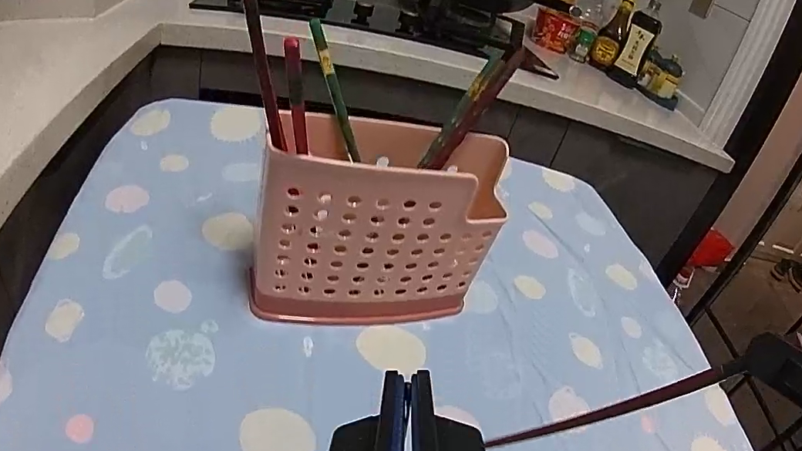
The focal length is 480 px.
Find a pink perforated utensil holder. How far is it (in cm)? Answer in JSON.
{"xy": [352, 241], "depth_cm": 31.9}
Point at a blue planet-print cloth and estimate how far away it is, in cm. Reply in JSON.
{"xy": [143, 391], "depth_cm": 27.0}
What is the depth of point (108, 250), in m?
0.343
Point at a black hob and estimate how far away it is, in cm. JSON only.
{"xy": [331, 5], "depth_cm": 89.3}
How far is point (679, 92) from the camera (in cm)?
117.6
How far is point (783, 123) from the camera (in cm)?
164.9
